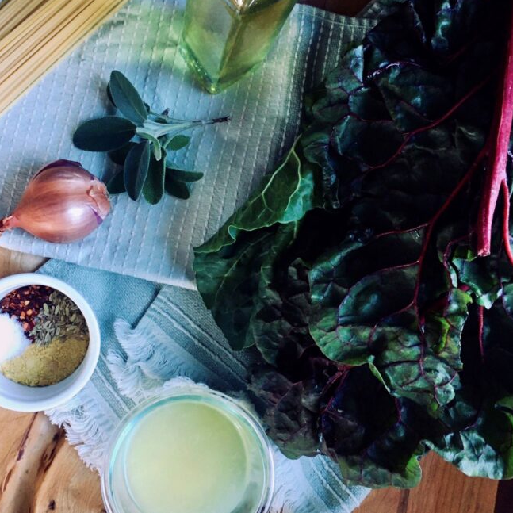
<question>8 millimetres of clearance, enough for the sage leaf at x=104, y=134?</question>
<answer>no</answer>
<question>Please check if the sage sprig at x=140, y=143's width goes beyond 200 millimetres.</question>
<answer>no</answer>
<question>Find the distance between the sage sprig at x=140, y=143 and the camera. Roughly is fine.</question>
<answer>From the look of it, the sage sprig at x=140, y=143 is 580 millimetres from the camera.</answer>
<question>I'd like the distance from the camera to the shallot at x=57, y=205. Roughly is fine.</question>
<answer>The photo places the shallot at x=57, y=205 at a depth of 571 millimetres.</answer>
